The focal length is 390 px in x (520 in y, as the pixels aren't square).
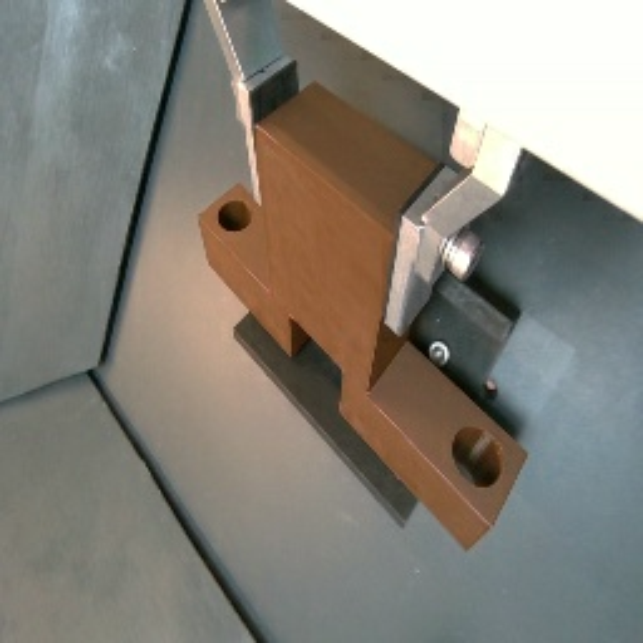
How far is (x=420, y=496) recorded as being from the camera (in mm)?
170

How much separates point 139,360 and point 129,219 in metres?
0.088

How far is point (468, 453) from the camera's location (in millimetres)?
176

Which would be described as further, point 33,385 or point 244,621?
point 33,385

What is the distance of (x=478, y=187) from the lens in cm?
9.5

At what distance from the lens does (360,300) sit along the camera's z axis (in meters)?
0.136

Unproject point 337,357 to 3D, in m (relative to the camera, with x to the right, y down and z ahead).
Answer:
(0.010, 0.012, 0.169)

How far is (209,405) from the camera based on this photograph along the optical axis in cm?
29.2

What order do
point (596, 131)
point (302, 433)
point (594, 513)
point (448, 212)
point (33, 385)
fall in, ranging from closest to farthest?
point (596, 131) → point (448, 212) → point (594, 513) → point (302, 433) → point (33, 385)

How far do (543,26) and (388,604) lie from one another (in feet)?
0.751

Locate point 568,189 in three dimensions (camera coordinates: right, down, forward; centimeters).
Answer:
(11.1, -4.3, 17.0)

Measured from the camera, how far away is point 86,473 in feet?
1.069

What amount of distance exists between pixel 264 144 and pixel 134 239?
0.770 ft

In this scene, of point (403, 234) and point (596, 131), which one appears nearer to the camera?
point (596, 131)

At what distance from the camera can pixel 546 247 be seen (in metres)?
0.175

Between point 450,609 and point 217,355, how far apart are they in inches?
7.47

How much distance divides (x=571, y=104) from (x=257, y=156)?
0.340 feet

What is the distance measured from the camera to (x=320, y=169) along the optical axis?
0.123 m

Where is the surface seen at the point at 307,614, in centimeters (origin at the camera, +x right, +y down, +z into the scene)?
(-0.4, 14.5, 25.6)

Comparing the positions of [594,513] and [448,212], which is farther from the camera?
[594,513]

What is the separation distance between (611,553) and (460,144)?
158 mm

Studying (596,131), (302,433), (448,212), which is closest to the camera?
(596,131)

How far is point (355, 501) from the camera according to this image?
233 millimetres
